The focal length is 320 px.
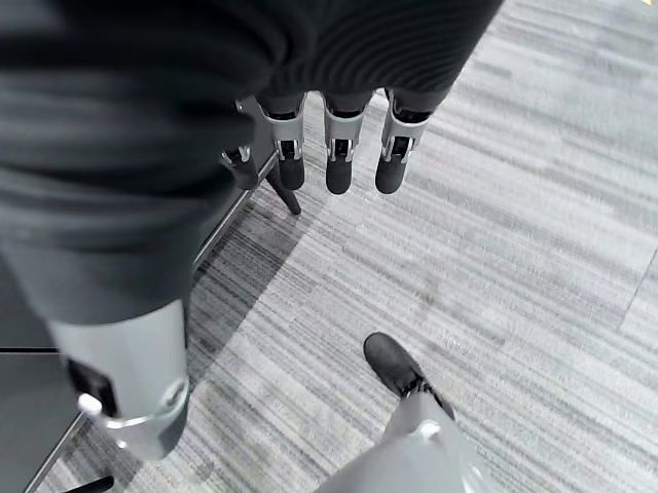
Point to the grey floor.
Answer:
(534, 236)

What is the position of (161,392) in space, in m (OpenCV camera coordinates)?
(-0.038, 0.033, 0.082)

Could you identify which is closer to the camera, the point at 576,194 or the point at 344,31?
the point at 344,31

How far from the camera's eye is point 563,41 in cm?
68.3

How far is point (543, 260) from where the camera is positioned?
0.566 metres

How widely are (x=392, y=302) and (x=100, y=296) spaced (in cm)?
57.2

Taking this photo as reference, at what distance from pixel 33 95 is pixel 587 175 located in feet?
2.567

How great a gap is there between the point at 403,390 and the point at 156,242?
1.758 ft

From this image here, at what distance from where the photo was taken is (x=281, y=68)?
0.070m

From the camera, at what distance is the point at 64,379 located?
13.96 inches

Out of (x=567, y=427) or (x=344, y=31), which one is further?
(x=567, y=427)

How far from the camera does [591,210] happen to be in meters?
0.574

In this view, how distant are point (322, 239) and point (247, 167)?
519 mm

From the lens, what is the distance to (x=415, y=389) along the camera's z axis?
506mm

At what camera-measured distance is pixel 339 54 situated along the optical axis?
7.0 cm

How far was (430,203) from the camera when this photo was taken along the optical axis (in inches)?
25.19

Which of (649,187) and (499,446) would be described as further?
(649,187)

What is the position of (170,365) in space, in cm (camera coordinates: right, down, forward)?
(-3.6, 2.6, 8.1)
